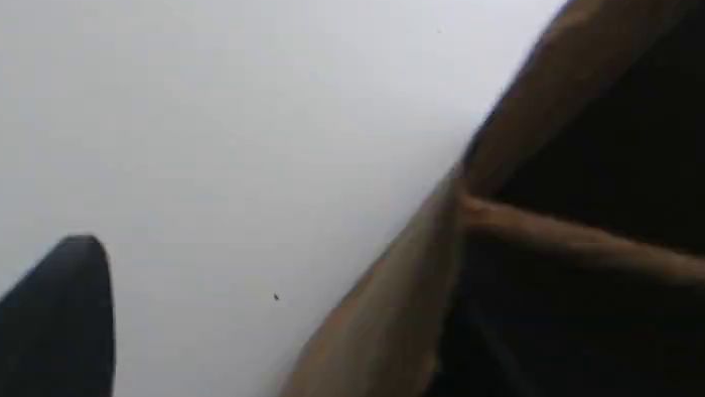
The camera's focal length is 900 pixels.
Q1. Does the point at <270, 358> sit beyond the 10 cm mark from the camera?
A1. Yes

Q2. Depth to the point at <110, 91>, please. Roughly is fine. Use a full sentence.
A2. The distance between the lens and the point at <110, 91> is 35 cm.

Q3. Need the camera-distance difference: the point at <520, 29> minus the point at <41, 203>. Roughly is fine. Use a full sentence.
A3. The offset in depth of the point at <520, 29> relative to the point at <41, 203> is 7 cm.

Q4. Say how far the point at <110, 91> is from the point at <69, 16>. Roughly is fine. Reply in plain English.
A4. Straight-line distance, the point at <110, 91> to the point at <69, 16>: 4 cm.

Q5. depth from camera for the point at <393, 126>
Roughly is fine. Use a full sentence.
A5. Judging by eye, the point at <393, 126> is 37 cm from the camera.

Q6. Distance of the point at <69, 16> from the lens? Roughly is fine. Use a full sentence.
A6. Relative to the camera, the point at <69, 16> sits at a depth of 35 cm.

